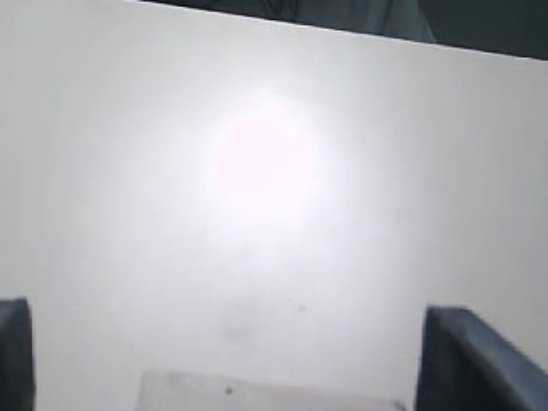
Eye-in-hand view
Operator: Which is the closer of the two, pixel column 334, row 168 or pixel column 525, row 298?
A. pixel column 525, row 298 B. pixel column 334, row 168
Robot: A
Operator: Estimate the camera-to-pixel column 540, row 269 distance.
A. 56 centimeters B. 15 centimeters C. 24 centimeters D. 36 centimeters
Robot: A
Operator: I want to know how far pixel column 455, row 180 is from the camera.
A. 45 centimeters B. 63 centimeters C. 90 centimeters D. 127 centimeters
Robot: B
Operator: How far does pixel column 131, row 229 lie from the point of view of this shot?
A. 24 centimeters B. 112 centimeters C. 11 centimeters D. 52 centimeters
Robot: D
